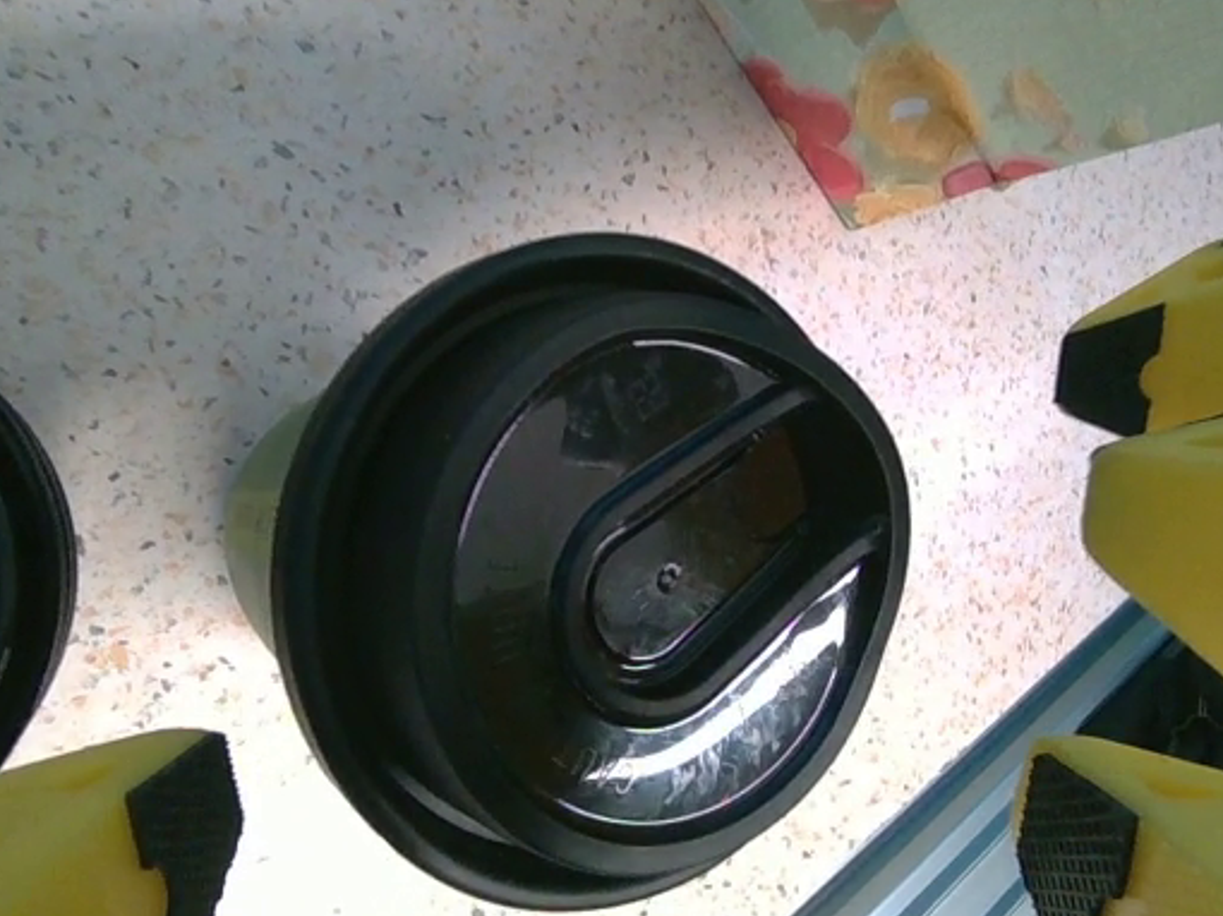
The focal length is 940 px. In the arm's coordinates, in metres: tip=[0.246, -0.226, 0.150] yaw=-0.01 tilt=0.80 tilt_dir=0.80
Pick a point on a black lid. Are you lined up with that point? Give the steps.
Black lid: pixel (593, 535)
Spot straight below the gripper: (531, 743)
Gap right in the image ≈ 0.008 m
Gap up in the image ≈ 0.024 m
Image right, in the arm's axes = (cos(yaw), sin(yaw)) = (cos(-0.01), sin(-0.01)) = (1.000, -0.010)
Image up, in the arm's axes = (-sin(yaw), cos(yaw)) = (0.010, 1.000)
Move = gap right · image right + gap up · image up = 0.008 · (1.000, -0.010) + 0.024 · (0.010, 1.000) = (0.008, 0.024) m
Target = tip + move = (0.246, -0.226) + (0.008, 0.024) = (0.254, -0.202) m
Length of the move = √(0.008² + 0.024²) = 0.025 m
Lined up (within 0.02 m)? 0.025 ≥ 0.02, so no
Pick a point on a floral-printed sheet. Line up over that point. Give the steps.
Floral-printed sheet: pixel (950, 29)
Spot straight below the gripper: (531, 743)
Gap right in the image ≈ 0.148 m
Gap up in the image ≈ 0.151 m
Image right, in the arm's axes = (cos(yaw), sin(yaw)) = (cos(-0.01), sin(-0.01)) = (1.000, -0.010)
Image up, in the arm's axes = (-sin(yaw), cos(yaw)) = (0.010, 1.000)
Move = gap right · image right + gap up · image up = 0.148 · (1.000, -0.010) + 0.151 · (0.010, 1.000) = (0.150, 0.150) m
Target = tip + move = (0.246, -0.226) + (0.150, 0.150) = (0.396, -0.076) m
Length of the move = √(0.150² + 0.150²) = 0.212 m
Lined up to begin with (within 0.02 m)? 0.212 ≥ 0.02, so no
